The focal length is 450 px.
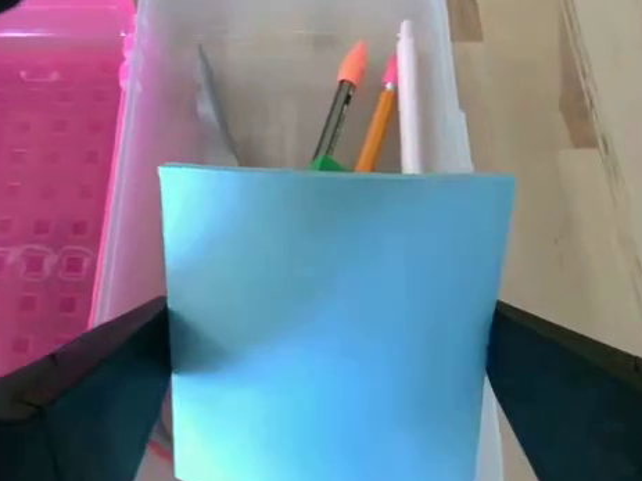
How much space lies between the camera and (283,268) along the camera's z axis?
84 mm

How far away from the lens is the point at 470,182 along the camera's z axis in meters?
0.083

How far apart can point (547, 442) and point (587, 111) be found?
17.4 cm

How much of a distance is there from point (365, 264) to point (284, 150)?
126 mm

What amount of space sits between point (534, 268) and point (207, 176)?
15.0 centimetres

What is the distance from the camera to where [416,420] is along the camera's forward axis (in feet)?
0.297

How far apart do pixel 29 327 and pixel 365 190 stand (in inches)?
6.01

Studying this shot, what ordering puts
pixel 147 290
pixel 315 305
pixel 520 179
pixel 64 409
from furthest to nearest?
pixel 520 179, pixel 147 290, pixel 315 305, pixel 64 409

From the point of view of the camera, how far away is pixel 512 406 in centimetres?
9.4

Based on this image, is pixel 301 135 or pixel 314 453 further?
pixel 301 135

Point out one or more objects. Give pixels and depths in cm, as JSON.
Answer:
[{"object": "light-blue notepad", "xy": [332, 322], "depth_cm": 8.5}]

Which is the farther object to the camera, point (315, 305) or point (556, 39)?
point (556, 39)

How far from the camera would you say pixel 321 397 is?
8.8cm

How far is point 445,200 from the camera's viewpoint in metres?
0.082

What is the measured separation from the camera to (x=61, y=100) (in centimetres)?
19.4

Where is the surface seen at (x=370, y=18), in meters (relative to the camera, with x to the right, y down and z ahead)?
(0.023, -0.105, 0.213)

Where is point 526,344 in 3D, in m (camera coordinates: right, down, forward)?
(0.040, 0.020, 0.090)

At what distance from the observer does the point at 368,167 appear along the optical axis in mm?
191
